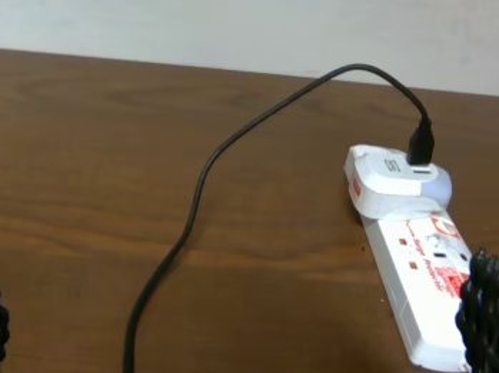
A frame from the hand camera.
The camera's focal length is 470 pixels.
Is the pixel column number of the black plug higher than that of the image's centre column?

yes

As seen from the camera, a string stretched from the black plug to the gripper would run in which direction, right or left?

left

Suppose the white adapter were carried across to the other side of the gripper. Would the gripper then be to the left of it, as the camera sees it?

no

